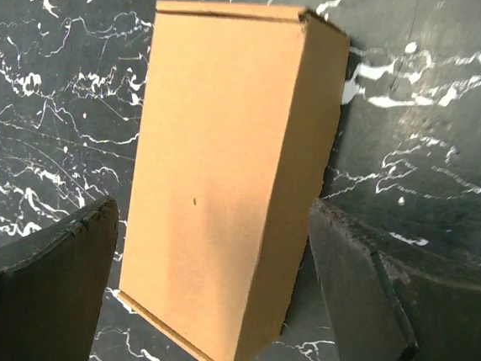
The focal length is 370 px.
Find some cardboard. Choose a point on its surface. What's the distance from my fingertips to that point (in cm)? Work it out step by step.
Where the fingertips would meet: at (212, 205), depth ≈ 14.9 cm
Cardboard: at (247, 71), depth ≈ 16.5 cm
Forward = object depth − fingertip depth = 16.5 − 14.9 = 1.6 cm
Right of the fingertips ≈ 1.6 cm
Down from the fingertips ≈ -5.9 cm
Total distance = √(forward² + right² + down²) = √(1.6² + 1.6² + (-5.9)²) = 6.3 cm
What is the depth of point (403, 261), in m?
0.082
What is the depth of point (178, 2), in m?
0.186
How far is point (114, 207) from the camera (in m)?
0.146
